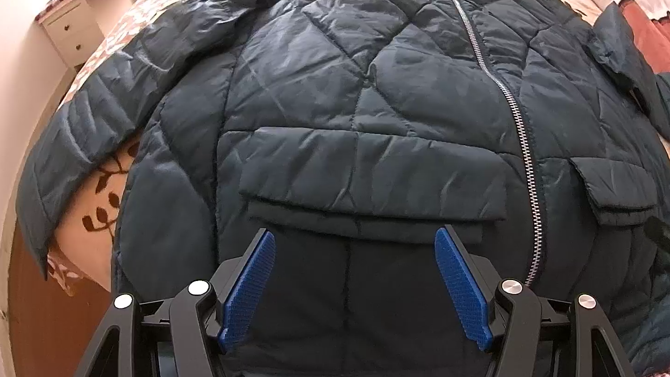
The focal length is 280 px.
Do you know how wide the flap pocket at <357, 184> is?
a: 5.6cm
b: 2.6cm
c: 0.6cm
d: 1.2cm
a
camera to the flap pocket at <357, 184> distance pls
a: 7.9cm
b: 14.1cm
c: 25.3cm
b
